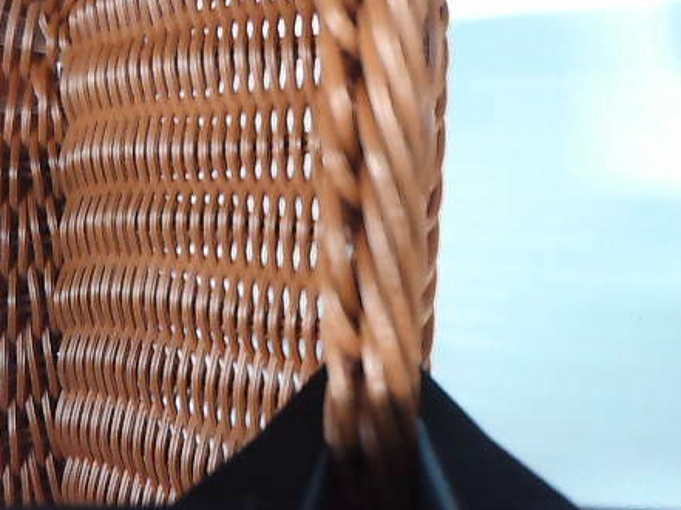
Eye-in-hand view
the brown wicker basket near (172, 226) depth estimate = 24 cm
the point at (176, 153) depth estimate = 24 cm
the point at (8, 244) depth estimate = 27 cm
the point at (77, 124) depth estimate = 27 cm
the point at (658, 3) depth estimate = 33 cm
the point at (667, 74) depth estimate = 32 cm
